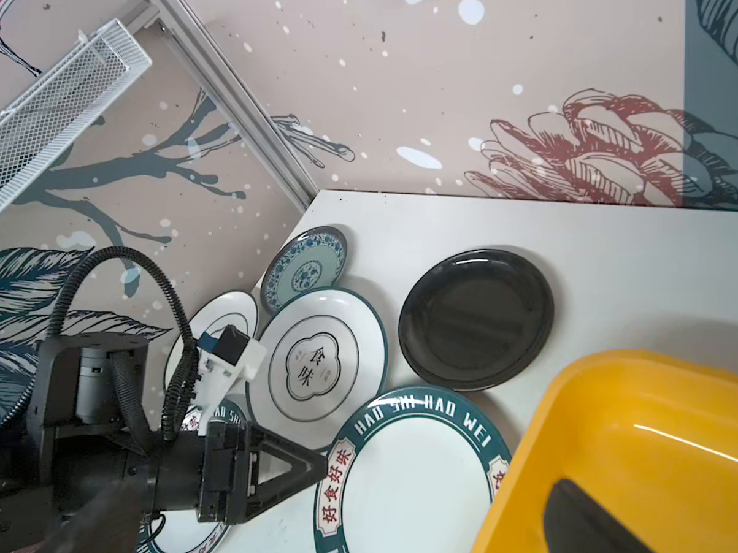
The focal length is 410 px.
(1) Is the surface at <84, 255> nearer the camera than the surface at <713, 493>, or is it the reverse?
Solution: surface at <713, 493>
(2) Estimate depth: the surface at <76, 486>. Measure in cm. Just the number.
Solution: 26.3
(3) Between the surface at <565, 400> and the surface at <492, 243>, which is nearer the lens?
Solution: surface at <565, 400>
(4) As seen in the photo, which lies farther from the camera: the surface at <72, 311> or the surface at <351, 520>?
Solution: surface at <72, 311>
